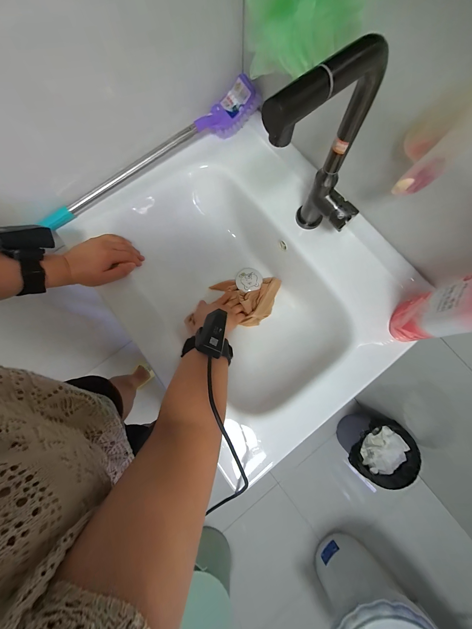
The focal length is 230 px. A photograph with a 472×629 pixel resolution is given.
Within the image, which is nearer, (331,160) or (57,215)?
(331,160)

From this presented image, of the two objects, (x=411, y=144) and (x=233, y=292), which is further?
(x=233, y=292)

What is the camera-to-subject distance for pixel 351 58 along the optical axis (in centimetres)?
17.8

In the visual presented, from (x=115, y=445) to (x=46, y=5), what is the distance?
1.903ft

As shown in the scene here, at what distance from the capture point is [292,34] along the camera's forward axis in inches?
9.87

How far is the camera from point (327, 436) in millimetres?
1317

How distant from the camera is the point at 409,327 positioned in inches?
14.47

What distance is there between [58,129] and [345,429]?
154.6cm

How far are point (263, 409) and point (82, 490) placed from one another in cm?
28.2

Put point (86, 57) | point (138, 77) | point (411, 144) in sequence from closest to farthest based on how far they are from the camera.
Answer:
point (411, 144), point (86, 57), point (138, 77)

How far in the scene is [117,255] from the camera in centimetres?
42.8

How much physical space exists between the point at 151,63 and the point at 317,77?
16.83 inches

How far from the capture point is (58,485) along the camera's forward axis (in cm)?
16.9

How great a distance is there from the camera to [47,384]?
24.9 centimetres

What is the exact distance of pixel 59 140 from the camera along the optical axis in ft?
1.366

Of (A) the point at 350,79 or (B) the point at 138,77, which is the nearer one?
(A) the point at 350,79

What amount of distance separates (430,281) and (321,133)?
0.334 meters

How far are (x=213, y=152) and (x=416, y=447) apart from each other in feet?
4.565

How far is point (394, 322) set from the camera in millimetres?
407

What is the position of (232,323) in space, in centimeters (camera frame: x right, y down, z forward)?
(-0.7, 1.9, 49.0)

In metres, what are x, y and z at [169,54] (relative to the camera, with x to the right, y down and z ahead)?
(-0.118, -0.467, 0.412)

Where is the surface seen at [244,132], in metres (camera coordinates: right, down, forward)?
(0.018, -0.397, 0.502)

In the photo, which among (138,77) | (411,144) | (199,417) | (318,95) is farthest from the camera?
(138,77)
